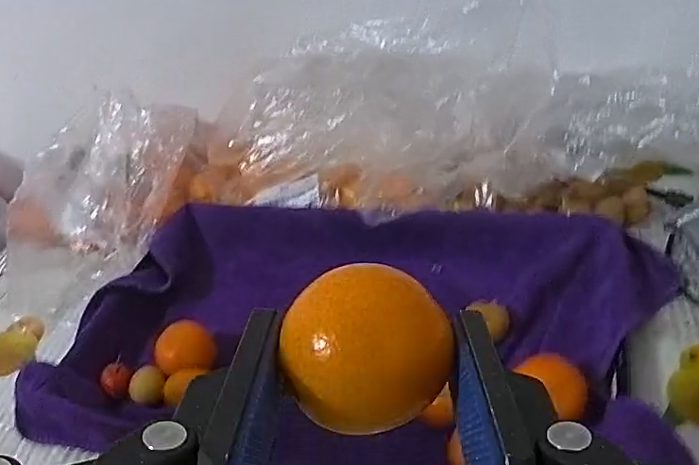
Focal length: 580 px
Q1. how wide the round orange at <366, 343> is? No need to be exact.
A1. It's about 32 mm across.

